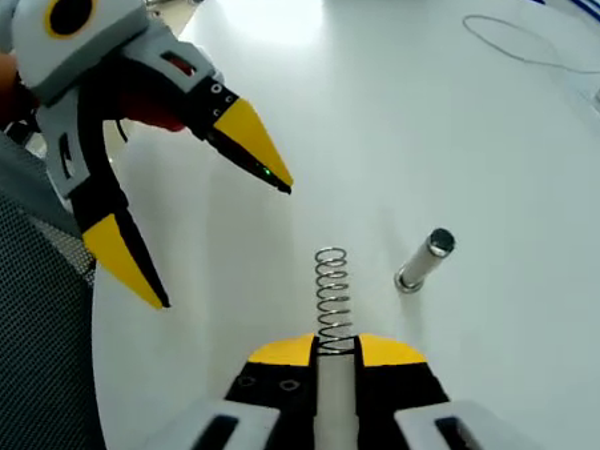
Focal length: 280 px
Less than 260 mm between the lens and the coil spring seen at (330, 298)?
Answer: yes
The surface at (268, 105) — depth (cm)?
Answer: approximately 22.6 cm
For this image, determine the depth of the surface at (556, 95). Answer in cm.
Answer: approximately 20.5 cm
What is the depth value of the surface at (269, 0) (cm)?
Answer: approximately 36.5 cm
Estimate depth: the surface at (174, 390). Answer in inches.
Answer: approximately 5.3 in
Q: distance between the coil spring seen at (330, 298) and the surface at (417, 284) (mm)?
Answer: approximately 48 mm
